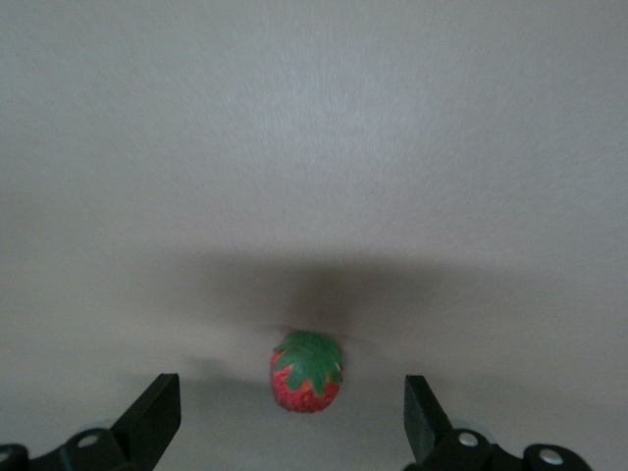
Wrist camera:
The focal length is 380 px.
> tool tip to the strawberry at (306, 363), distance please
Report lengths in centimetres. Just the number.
2.0
